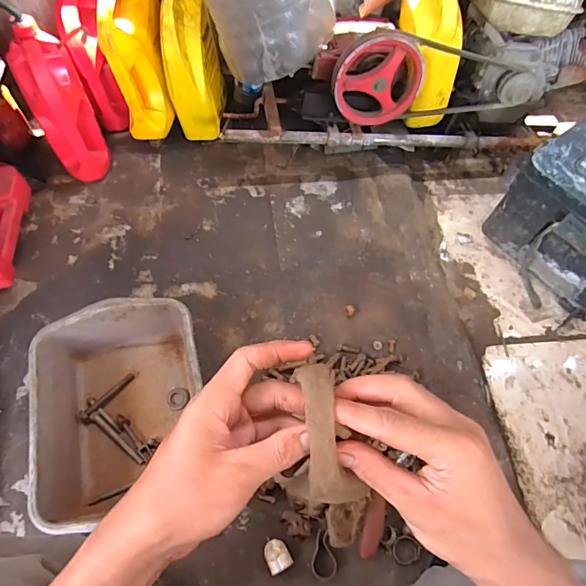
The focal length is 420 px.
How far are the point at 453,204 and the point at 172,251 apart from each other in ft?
2.274

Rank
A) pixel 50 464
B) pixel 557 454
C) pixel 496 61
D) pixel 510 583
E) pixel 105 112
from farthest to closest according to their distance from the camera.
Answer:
pixel 105 112, pixel 496 61, pixel 557 454, pixel 50 464, pixel 510 583

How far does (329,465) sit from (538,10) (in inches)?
38.85

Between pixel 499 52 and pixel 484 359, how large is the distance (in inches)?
25.58

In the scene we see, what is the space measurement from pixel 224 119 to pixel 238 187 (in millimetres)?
201

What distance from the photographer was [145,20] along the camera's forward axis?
894 mm

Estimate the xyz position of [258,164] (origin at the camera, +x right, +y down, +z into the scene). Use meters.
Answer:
(-0.088, -0.326, 1.062)

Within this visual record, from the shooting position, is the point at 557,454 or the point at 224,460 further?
the point at 557,454

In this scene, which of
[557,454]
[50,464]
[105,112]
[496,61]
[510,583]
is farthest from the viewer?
[105,112]

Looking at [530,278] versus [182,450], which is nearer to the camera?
[182,450]

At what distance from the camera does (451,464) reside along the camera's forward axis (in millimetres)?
224

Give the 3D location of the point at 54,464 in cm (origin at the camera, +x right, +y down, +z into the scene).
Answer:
(-36.2, 26.0, 63.7)

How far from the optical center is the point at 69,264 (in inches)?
35.55

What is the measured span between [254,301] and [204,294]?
0.347 ft

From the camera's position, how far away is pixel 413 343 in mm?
848

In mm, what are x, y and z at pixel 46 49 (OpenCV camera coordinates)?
(-471, -465, 801)

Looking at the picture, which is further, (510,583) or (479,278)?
(479,278)

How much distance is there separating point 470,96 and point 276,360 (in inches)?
37.96

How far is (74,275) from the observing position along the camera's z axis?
35.05 inches

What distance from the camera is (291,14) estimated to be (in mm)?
787

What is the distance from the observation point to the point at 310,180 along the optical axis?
3.437 ft

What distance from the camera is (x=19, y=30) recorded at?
0.816 m

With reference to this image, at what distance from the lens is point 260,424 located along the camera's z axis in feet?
0.911
